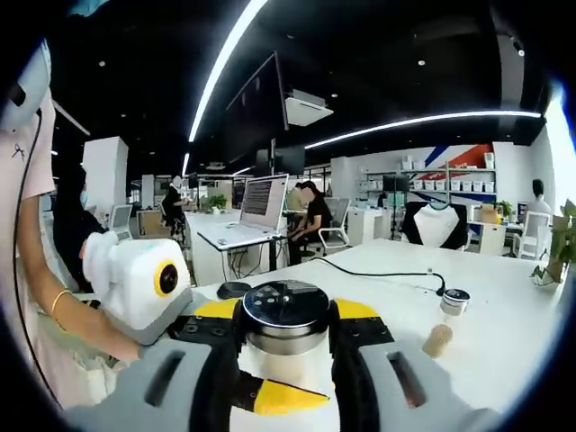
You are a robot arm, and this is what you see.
**From this vantage point, how far off is the black-topped cap at (286, 306)? No need to be exact. Write numbers in words.**
ten centimetres

**How far from the camera would you say point (351, 91) is? No need to be exact. Write numbers in words.**
two hundred sixty-one centimetres

**Which is closest to the camera between point (292, 255) and point (436, 172)?**
point (292, 255)

